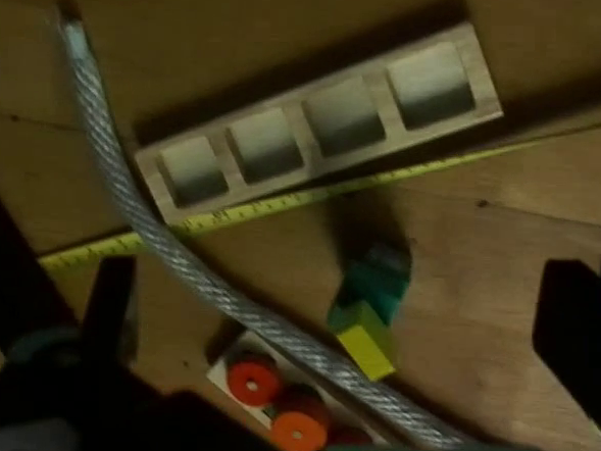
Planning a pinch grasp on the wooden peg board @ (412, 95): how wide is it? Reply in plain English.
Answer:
The real width of the wooden peg board @ (412, 95) is roughly 5.4 centimetres.
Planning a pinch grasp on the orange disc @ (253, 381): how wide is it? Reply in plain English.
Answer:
The real width of the orange disc @ (253, 381) is roughly 3.5 centimetres.
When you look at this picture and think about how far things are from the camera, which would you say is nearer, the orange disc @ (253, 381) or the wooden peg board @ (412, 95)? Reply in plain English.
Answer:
Looking at the orange disc @ (253, 381) and the wooden peg board @ (412, 95), the camera sits closer to the wooden peg board.
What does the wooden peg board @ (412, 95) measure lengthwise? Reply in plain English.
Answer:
Tip to tip, the wooden peg board @ (412, 95) measures about 21.0 centimetres.
